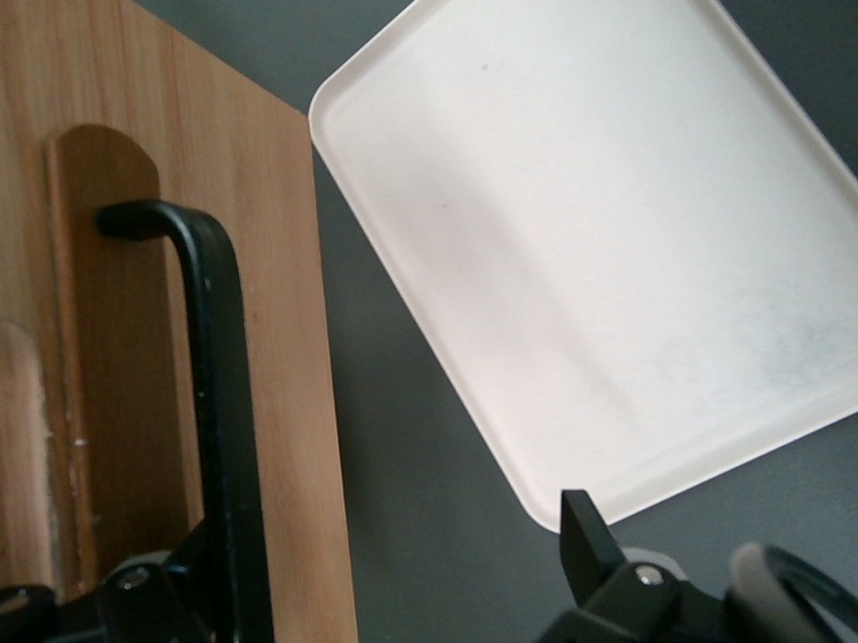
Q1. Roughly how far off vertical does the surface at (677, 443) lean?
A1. 88 degrees

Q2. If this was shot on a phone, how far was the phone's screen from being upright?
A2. 70 degrees

